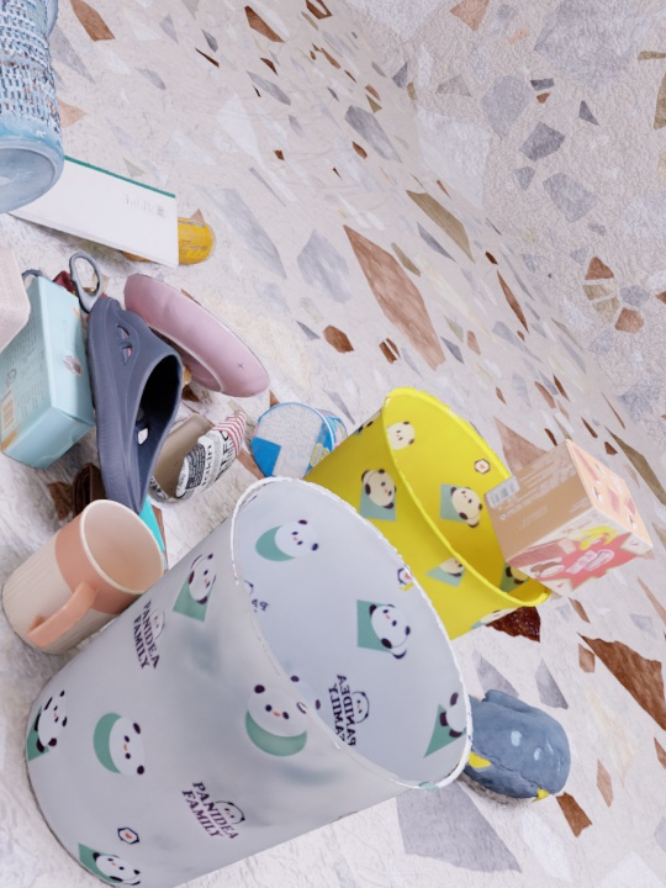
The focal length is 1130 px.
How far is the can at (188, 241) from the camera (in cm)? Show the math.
Edge pixels: (126, 258), (199, 215)
Real span across the line of sight ≈ 10.6 cm
Span in the image = √((199 - 126)² + (258 - 215)²) = 85 px
Distance from the camera = focal length · real span / span in the image = 1130 · 10.6 / 85 = 140.9 cm
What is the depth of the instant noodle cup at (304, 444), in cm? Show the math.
Edge pixels: (250, 438), (344, 438)
Real span across the line of sight ≈ 11.1 cm
Span in the image = 344 - 250 = 94 px
Distance from the camera = focal length · real span / span in the image = 1130 · 11.1 / 94 = 133.4 cm
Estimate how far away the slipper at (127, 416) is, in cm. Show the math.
Edge pixels: (116, 299), (135, 511)
Real span across the line of sight ≈ 19.2 cm
Span in the image = √((135 - 116)² + (511 - 299)²) = 213 px
Distance from the camera = focal length · real span / span in the image = 1130 · 19.2 / 213 = 101.9 cm
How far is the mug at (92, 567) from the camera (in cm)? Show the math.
Edge pixels: (16, 634), (145, 523)
Real span across the line of sight ≈ 13.1 cm
Span in the image = √((145 - 16)² + (634 - 523)²) = 170 px
Distance from the camera = focal length · real span / span in the image = 1130 · 13.1 / 170 = 87.1 cm
